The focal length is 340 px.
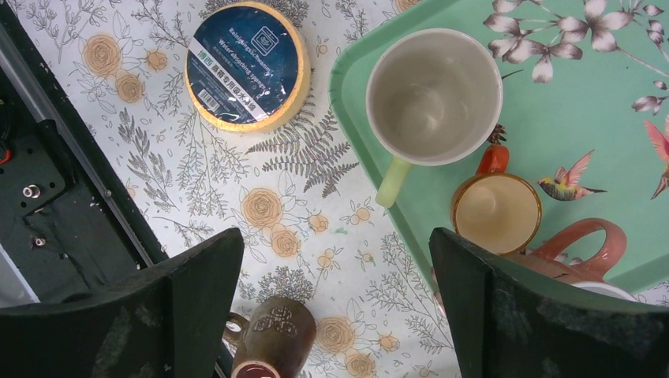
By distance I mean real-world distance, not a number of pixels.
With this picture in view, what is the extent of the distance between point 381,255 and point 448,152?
141mm

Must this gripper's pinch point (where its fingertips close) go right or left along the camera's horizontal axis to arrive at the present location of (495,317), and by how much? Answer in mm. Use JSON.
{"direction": "right", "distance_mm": 42}

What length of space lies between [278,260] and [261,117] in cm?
14.2

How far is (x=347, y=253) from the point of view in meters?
0.332

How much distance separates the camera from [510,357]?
0.082 meters

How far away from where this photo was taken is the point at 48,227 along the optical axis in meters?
0.355

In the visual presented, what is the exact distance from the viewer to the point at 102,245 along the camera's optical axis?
354 millimetres

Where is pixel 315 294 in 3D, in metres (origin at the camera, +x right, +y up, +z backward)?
(-0.022, -0.102, -0.341)

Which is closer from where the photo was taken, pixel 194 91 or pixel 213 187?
pixel 194 91

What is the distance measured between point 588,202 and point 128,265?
1.474ft

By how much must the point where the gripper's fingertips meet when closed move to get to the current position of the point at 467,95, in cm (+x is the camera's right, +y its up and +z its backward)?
(9.8, 9.1, -10.6)

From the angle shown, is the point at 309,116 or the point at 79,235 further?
the point at 79,235

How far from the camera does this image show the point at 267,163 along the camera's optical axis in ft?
1.077

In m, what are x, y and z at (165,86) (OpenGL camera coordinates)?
(-0.167, 0.103, -0.328)

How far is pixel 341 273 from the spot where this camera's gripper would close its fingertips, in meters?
0.196

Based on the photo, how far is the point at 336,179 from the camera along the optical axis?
0.324 metres

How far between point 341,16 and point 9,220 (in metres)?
0.400

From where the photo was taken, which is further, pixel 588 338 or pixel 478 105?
pixel 478 105

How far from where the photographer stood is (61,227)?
355 mm

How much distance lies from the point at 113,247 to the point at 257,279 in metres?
0.156

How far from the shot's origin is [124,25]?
32.4 centimetres

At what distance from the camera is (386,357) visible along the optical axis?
342 mm

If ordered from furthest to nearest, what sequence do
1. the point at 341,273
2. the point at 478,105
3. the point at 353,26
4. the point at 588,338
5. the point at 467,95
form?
the point at 341,273 → the point at 353,26 → the point at 467,95 → the point at 478,105 → the point at 588,338

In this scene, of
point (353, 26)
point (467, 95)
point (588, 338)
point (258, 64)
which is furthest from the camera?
point (353, 26)

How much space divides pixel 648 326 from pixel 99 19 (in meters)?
0.433

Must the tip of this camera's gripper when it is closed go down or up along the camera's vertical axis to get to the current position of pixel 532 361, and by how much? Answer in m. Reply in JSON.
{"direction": "down", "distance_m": 0.018}

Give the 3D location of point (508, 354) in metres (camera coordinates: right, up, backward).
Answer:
(0.042, -0.039, -0.082)
